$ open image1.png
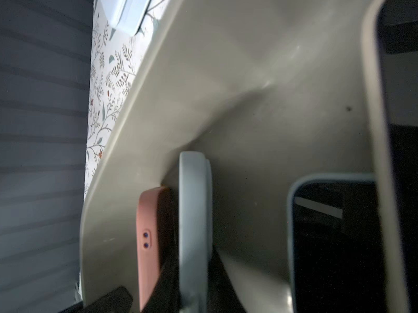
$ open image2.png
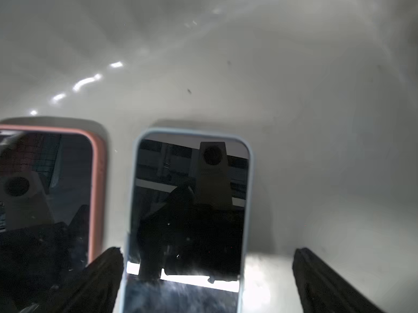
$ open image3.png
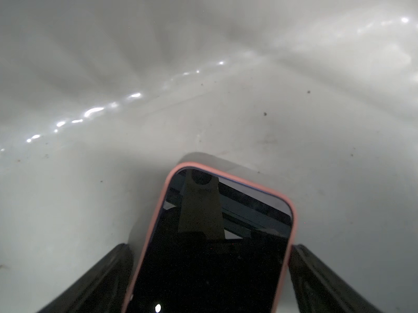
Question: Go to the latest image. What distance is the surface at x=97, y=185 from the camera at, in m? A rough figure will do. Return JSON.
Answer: {"answer_m": 0.10}

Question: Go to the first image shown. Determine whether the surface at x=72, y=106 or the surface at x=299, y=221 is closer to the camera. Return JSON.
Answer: {"answer": "surface at x=299, y=221"}

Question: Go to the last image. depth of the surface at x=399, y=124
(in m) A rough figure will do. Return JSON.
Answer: {"answer_m": 0.10}

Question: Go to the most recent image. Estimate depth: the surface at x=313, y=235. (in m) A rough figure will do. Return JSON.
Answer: {"answer_m": 0.10}

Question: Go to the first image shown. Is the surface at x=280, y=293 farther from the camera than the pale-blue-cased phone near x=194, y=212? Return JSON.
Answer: {"answer": true}

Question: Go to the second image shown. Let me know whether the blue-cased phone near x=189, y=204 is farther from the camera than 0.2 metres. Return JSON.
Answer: {"answer": false}

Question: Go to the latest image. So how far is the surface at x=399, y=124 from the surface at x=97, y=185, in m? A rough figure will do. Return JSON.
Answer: {"answer_m": 0.18}

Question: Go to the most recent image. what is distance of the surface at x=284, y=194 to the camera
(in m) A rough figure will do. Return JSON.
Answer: {"answer_m": 0.10}

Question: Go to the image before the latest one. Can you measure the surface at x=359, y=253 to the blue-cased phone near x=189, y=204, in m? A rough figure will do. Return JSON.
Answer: {"answer_m": 0.12}

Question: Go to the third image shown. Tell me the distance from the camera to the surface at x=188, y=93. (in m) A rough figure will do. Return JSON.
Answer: {"answer_m": 0.10}

